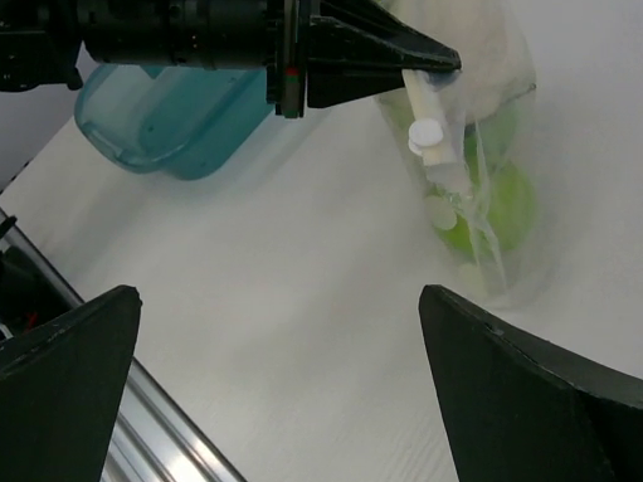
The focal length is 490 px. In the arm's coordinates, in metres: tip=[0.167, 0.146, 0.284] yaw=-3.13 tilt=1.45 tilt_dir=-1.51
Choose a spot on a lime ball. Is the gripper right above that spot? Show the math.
Lime ball: pixel (510, 217)
Where the gripper would land: (418, 438)
Offset right in the image ≈ 0.097 m
Offset up in the image ≈ 0.147 m
Image right, in the arm's axes = (cos(yaw), sin(yaw)) = (cos(-3.13), sin(-3.13)) = (-1.000, -0.012)
Image up, in the arm's axes = (-sin(yaw), cos(yaw)) = (0.012, -1.000)
Move = offset right × image right + offset up × image up = 0.097 × (-1.000, -0.012) + 0.147 × (0.012, -1.000) = (-0.095, -0.148) m
Goal = tip + move = (0.167, 0.146) + (-0.095, -0.148) = (0.072, -0.002) m
Length of the move = √((-0.095)² + (-0.148)²) = 0.176 m
Lined up (within 0.02 m)? 0.176 ≥ 0.02, so no
